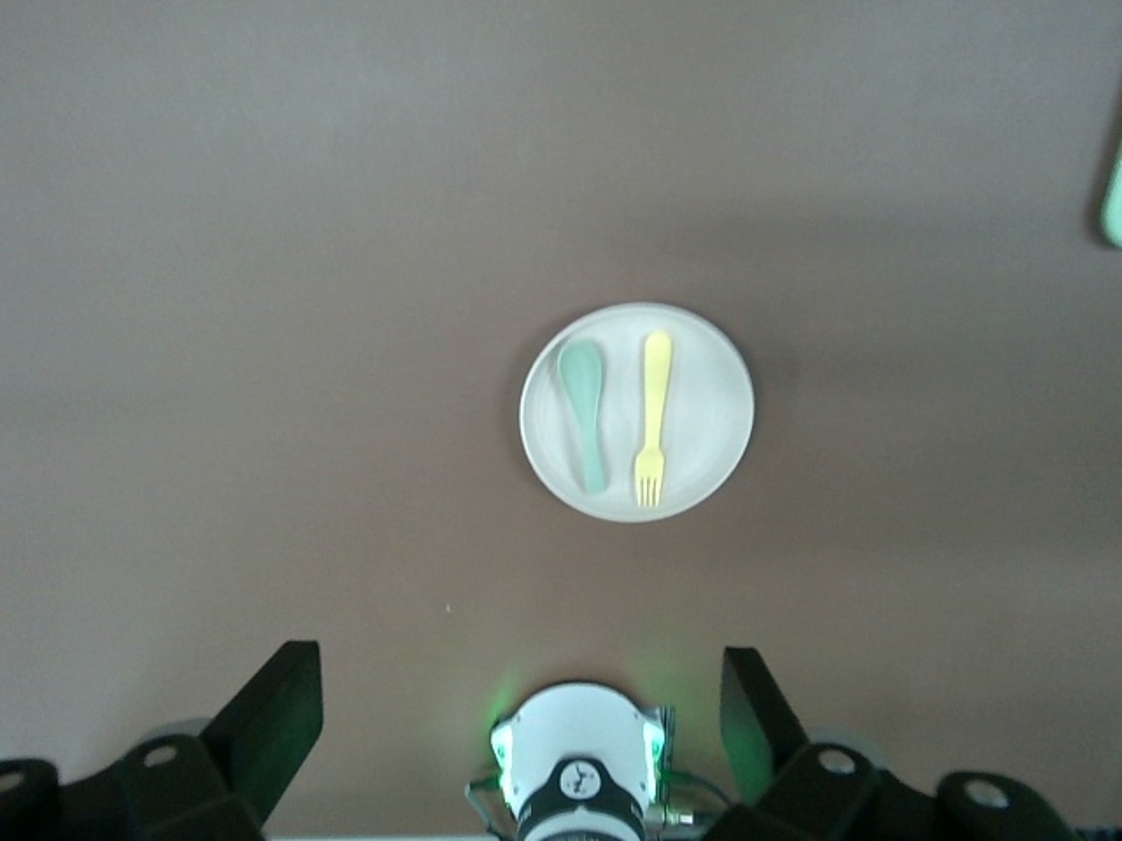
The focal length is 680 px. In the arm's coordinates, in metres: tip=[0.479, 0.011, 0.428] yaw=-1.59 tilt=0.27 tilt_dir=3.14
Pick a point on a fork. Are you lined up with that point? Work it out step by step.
Fork: at (656, 349)
Where the gripper would land: (549, 320)
Gap right in the image ≈ 0.088 m
Gap up in the image ≈ -0.024 m
Image right, in the arm's axes = (cos(yaw), sin(yaw)) = (cos(-1.59), sin(-1.59)) = (-0.019, -1.000)
Image up, in the arm's axes = (-sin(yaw), cos(yaw)) = (1.000, -0.019)
Move = gap right × image right + gap up × image up = 0.088 × (-0.019, -1.000) + (-0.024) × (1.000, -0.019) = (-0.026, -0.088) m
New position = tip + move = (0.479, 0.011) + (-0.026, -0.088) = (0.453, -0.077) m
Distance to move = √((-0.026)² + (-0.088)²) = 0.092 m
Lined up (within 0.02 m)? 0.092 ≥ 0.02, so no
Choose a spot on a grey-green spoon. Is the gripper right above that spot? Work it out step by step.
Grey-green spoon: at (579, 363)
Where the gripper would land: (549, 320)
Gap right in the image ≈ 0.024 m
Gap up in the image ≈ -0.036 m
Image right, in the arm's axes = (cos(yaw), sin(yaw)) = (cos(-1.59), sin(-1.59)) = (-0.019, -1.000)
Image up, in the arm's axes = (-sin(yaw), cos(yaw)) = (1.000, -0.019)
Move = gap right × image right + gap up × image up = 0.024 × (-0.019, -1.000) + (-0.036) × (1.000, -0.019) = (-0.036, -0.023) m
New position = tip + move = (0.479, 0.011) + (-0.036, -0.023) = (0.443, -0.012) m
Distance to move = √((-0.036)² + (-0.023)²) = 0.043 m
Lined up (within 0.02 m)? 0.043 ≥ 0.02, so no
